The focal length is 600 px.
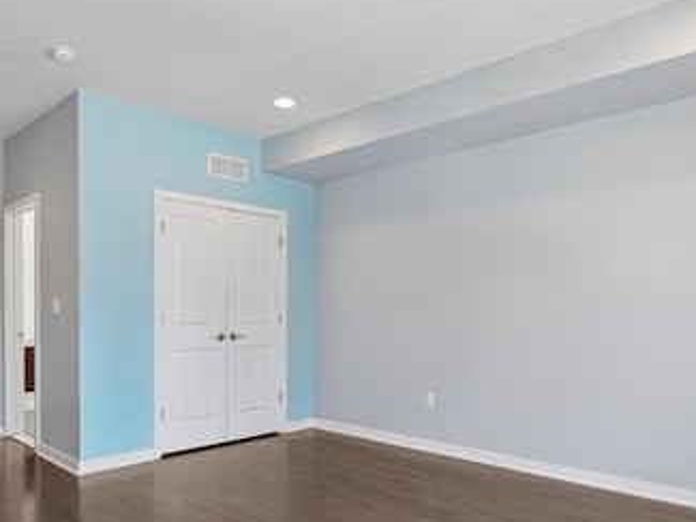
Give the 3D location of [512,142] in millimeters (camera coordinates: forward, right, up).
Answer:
(4646, 1255, 892)

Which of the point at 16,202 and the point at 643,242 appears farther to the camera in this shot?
the point at 16,202

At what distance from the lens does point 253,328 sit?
18.2ft

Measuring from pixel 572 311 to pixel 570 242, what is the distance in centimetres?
49

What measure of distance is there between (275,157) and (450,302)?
2.08m

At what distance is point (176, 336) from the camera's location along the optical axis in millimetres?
4937

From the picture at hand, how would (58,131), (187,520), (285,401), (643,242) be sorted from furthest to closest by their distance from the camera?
(285,401)
(58,131)
(643,242)
(187,520)

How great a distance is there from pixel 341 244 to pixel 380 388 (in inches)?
56.8

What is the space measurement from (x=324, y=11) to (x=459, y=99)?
124 cm

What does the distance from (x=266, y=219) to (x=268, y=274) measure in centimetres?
53

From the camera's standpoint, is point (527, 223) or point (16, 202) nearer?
point (527, 223)

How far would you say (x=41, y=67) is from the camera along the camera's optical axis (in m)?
3.99

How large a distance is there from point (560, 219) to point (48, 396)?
420 centimetres

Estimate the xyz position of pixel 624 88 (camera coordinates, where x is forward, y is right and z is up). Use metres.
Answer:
(3.60, 1.62, 1.00)

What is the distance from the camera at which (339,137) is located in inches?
195

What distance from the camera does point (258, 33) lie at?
3527mm

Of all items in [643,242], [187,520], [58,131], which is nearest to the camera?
[187,520]

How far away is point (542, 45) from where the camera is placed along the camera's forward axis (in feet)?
12.0

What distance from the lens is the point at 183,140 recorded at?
199 inches

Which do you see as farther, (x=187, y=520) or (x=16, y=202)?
(x=16, y=202)

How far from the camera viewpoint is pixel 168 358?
15.9 feet

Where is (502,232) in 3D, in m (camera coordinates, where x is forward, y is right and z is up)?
(4.67, 1.19, 0.21)

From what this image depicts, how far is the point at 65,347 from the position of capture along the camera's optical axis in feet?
14.8
